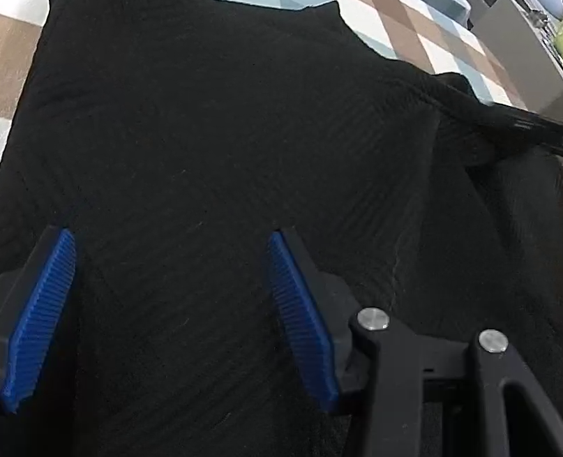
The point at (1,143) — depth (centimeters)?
About 15.9 cm
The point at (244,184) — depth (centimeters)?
About 20.9 cm
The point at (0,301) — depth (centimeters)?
About 7.8 cm
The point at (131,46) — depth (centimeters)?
About 19.7 cm
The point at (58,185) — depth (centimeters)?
About 14.7 cm
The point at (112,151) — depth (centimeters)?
About 16.8 cm
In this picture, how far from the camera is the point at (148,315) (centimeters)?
About 15.5 cm
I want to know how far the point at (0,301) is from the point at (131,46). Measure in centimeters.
About 16.5 cm
